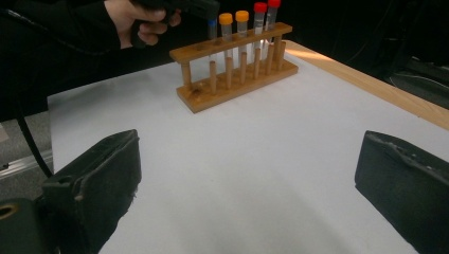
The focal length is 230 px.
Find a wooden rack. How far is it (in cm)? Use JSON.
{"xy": [204, 92], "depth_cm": 40.2}
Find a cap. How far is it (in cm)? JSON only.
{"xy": [241, 15], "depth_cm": 37.3}
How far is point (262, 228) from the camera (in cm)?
23.5
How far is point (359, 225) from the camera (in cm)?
23.4
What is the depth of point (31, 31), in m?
0.302
